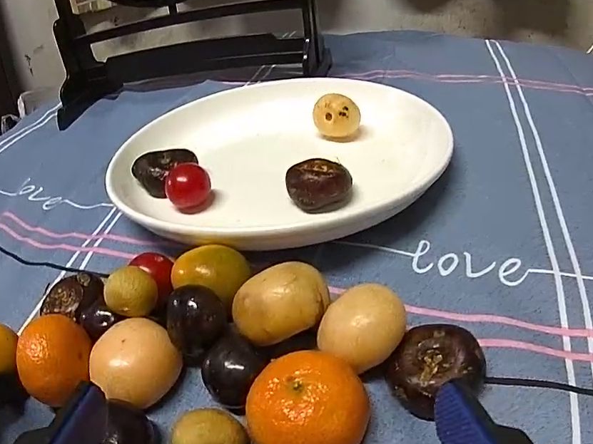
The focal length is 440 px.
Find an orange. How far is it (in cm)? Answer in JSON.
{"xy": [305, 409], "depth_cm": 14.5}
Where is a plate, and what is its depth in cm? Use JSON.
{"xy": [245, 135], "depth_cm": 38.5}
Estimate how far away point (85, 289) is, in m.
0.237
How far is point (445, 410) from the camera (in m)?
0.106
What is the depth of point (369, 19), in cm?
98.1
